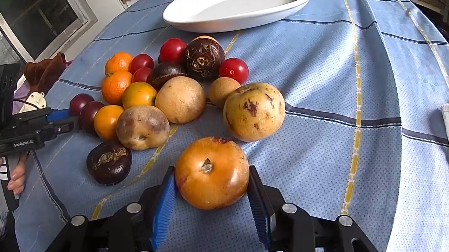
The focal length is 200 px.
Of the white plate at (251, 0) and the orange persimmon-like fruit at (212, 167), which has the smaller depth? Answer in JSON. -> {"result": "orange persimmon-like fruit"}
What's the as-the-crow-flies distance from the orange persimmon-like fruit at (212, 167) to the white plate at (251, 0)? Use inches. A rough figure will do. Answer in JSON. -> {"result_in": 12}
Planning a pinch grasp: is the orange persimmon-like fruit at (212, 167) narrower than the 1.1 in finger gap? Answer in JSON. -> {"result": false}
